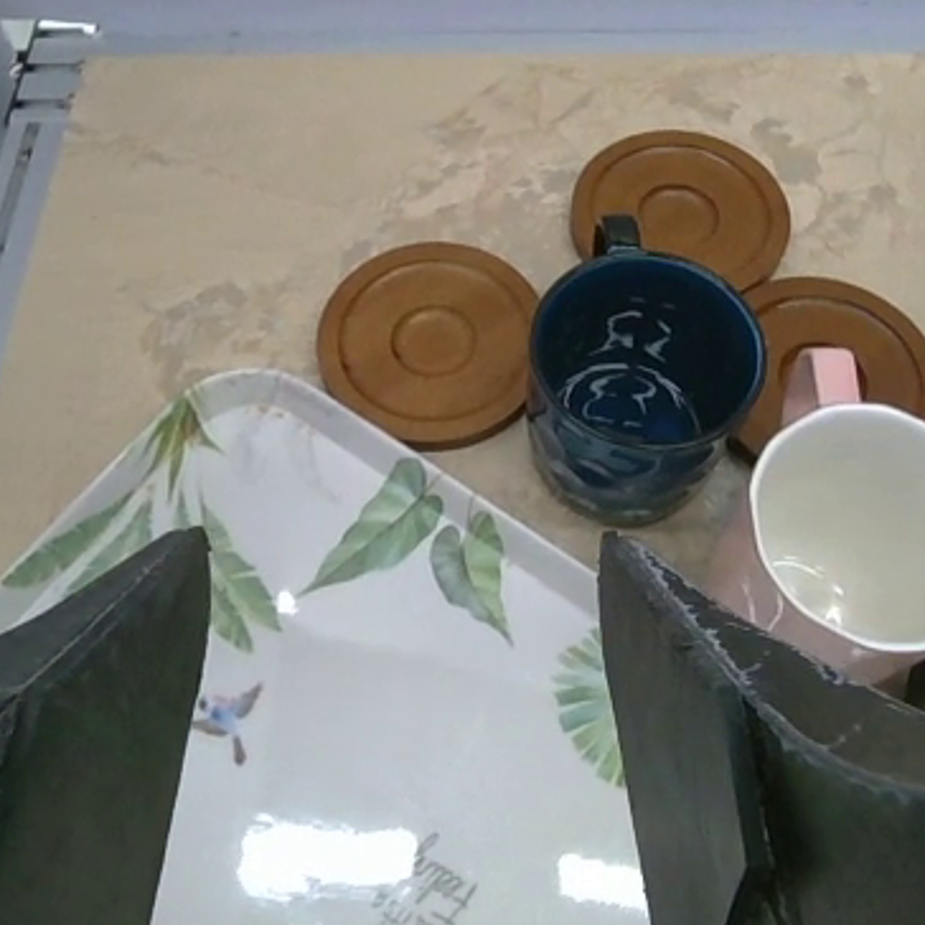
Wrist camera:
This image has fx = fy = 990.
Prompt: Placing a thin print of this photo face up on a lightbox and looking down, which side would the navy cup appear on: right or left?
Response: right

Prompt: Where should a robot be, left or right of the navy cup, to pull it away from the side edge of the picture it's nearest?
Response: left

